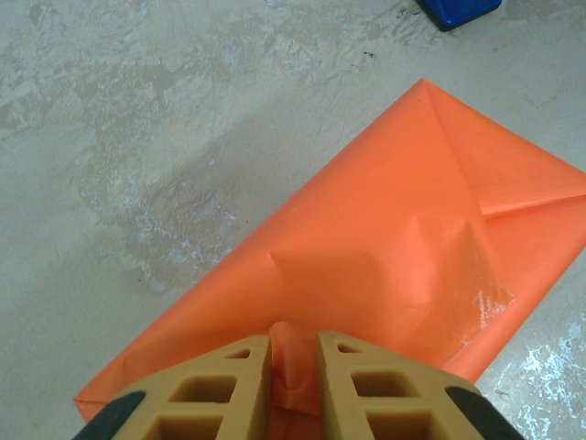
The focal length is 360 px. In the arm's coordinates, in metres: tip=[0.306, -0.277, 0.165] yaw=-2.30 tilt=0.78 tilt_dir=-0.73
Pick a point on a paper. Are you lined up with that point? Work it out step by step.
Paper: at (385, 248)
Spot straight below the gripper: (292, 348)
Gap right in the image ≈ 0.023 m
Gap up in the image ≈ 0.024 m
Image right, in the arm's axes = (cos(yaw), sin(yaw)) = (cos(-2.30), sin(-2.30)) = (-0.666, -0.746)
Image up, in the arm's axes = (-sin(yaw), cos(yaw)) = (0.746, -0.666)
Move = gap right × image right + gap up × image up = 0.023 × (-0.666, -0.746) + 0.024 × (0.746, -0.666) = (0.003, -0.033) m
Goal = tip + move = (0.306, -0.277) + (0.003, -0.033) = (0.309, -0.310) m
Distance to move = √(0.003² + (-0.033)²) = 0.033 m
Lined up (within 0.02 m)? 0.033 ≥ 0.02, so no
